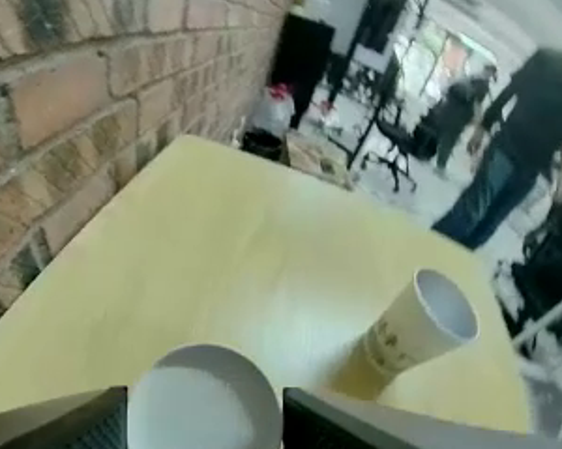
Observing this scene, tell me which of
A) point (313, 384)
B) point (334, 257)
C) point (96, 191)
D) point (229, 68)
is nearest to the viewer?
point (313, 384)

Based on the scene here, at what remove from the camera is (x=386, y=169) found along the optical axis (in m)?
3.177

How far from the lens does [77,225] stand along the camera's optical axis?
235mm

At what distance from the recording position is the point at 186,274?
0.253m

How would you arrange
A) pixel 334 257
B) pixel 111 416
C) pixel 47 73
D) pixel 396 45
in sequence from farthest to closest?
pixel 396 45 → pixel 334 257 → pixel 47 73 → pixel 111 416

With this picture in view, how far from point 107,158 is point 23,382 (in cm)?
23.0

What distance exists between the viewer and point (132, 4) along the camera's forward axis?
204 millimetres

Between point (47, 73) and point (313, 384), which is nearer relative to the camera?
point (47, 73)

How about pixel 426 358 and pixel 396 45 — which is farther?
pixel 396 45

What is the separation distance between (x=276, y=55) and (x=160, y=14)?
2.265 meters

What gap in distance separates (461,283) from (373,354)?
287 millimetres

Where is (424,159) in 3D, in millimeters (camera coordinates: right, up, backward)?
(1385, 622, -2727)

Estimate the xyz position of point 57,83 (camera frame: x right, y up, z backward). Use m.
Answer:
(-0.149, 0.107, -0.150)

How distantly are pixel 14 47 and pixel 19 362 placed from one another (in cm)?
21.0

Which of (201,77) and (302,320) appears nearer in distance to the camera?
(302,320)

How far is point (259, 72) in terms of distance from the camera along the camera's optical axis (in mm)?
1535

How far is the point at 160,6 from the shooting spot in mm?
255

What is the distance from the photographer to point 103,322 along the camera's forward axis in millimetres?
182

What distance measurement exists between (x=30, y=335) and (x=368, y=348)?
0.296 metres

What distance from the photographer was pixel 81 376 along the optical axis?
0.145m

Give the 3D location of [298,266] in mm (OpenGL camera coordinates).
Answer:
(21, -47, -322)

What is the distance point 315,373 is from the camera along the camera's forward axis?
0.230 metres

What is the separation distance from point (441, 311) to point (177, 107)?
17.71 inches
